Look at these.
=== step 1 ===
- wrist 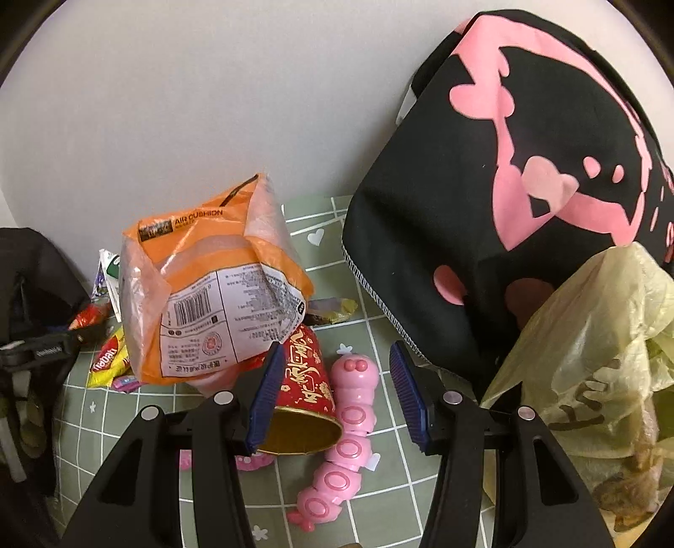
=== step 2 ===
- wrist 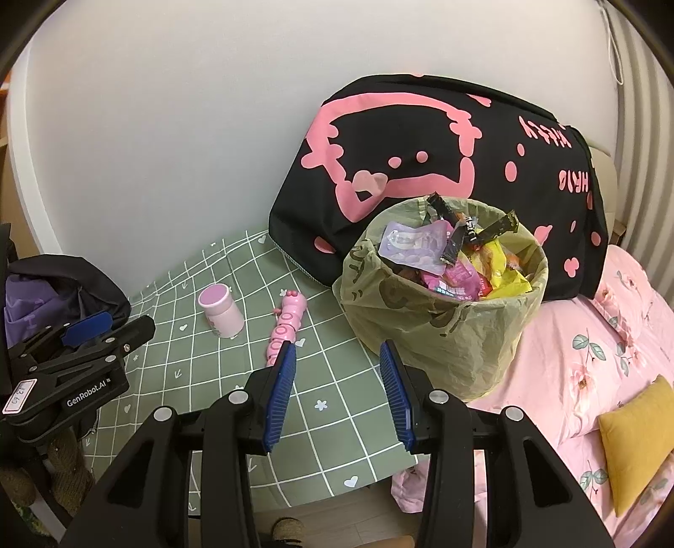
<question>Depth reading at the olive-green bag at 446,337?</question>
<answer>20.5 centimeters</answer>
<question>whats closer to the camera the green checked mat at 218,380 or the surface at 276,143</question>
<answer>the green checked mat at 218,380</answer>
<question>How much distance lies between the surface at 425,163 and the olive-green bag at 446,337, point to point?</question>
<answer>27.9 centimeters</answer>
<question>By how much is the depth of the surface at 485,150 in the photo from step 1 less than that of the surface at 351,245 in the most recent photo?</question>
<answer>27.2 centimeters</answer>
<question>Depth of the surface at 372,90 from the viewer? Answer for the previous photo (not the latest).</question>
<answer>18.3 centimeters</answer>
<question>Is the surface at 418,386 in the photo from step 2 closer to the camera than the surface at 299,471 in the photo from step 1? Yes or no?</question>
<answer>yes</answer>
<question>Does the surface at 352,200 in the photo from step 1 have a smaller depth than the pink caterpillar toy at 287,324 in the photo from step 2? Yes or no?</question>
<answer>yes</answer>
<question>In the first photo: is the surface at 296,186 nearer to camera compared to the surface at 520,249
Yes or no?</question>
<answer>no</answer>
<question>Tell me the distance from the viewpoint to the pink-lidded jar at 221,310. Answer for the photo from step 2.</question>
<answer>33.5 centimeters</answer>
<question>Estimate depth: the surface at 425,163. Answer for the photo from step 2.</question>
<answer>35.5 centimeters</answer>
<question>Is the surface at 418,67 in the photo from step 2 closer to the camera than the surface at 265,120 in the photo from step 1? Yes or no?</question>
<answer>no</answer>
